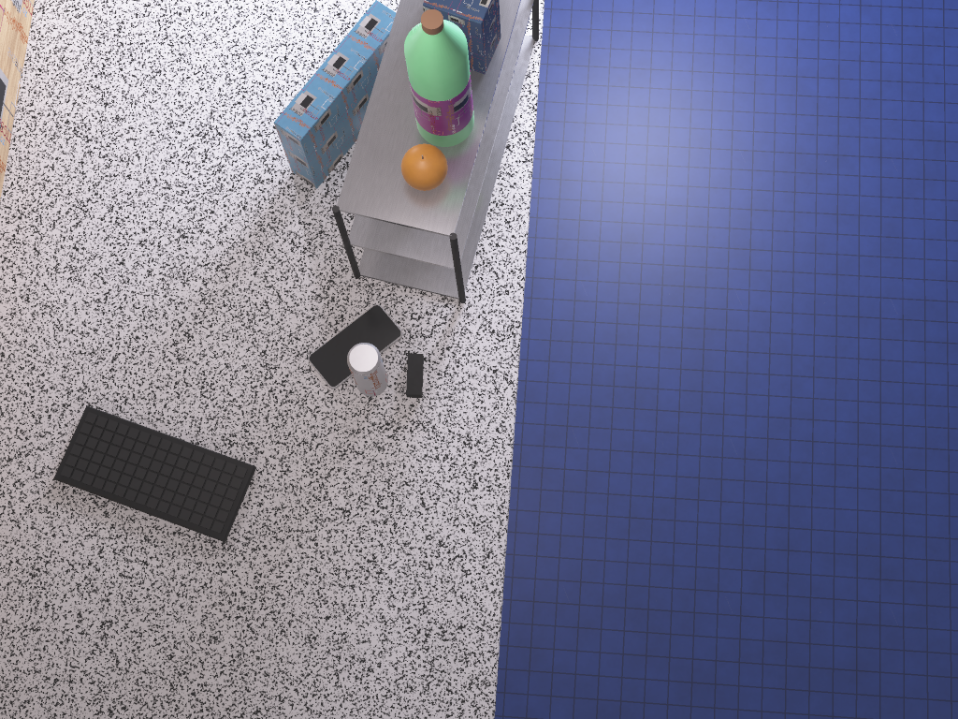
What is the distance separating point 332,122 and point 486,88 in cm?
29.7

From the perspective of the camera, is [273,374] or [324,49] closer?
[273,374]

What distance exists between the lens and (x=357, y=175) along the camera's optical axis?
2386mm

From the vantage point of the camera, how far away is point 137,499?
253.5cm

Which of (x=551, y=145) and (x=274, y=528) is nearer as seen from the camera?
(x=274, y=528)

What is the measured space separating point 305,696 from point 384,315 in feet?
2.059

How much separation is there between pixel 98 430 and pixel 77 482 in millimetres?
91

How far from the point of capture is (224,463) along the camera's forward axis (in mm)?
2547

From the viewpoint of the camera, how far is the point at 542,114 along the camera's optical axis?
348.2 cm

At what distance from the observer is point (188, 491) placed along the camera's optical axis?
2.539 meters

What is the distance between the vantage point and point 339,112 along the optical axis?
2.579 meters

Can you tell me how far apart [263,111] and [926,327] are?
57.92 inches

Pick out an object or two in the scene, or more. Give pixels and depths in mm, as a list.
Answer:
- keyboard (155, 473): 2550 mm
- bottle (440, 80): 2183 mm

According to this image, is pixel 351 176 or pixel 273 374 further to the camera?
pixel 273 374

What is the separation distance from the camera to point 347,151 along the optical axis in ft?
8.902

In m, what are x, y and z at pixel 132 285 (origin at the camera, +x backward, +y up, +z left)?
(-2.660, 0.125, 0.582)

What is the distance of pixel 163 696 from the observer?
2461 mm

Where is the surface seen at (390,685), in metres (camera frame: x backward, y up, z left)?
(-2.452, -0.505, 0.137)
